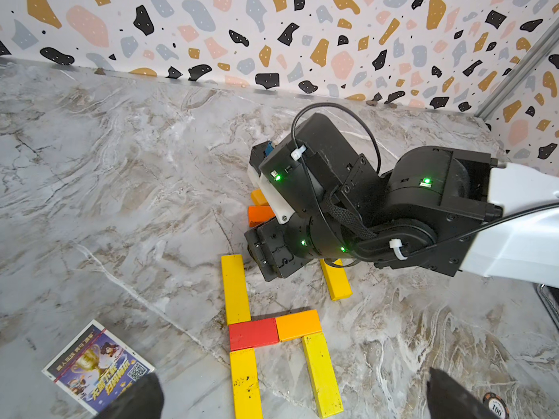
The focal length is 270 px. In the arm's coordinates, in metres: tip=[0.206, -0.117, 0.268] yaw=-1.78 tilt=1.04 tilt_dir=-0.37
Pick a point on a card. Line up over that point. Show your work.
Card: at (98, 365)
Where the gripper would land: (235, 401)
Gap right in the image ≈ -0.146 m
Gap up in the image ≈ 0.030 m
Image right, in the arm's axes = (cos(yaw), sin(yaw)) = (cos(-1.78), sin(-1.78)) = (-0.208, -0.978)
Image up, in the arm's axes = (-sin(yaw), cos(yaw)) = (0.978, -0.208)
Move = gap right * image right + gap up * image up = -0.146 * (-0.208, -0.978) + 0.030 * (0.978, -0.208) = (0.060, 0.137) m
New position = tip + move = (0.206, -0.117) + (0.060, 0.137) = (0.266, 0.020) m
Distance to move = sqrt(0.060^2 + 0.137^2) = 0.150 m
Already lined up (within 0.02 m)? 0.150 >= 0.02, so no
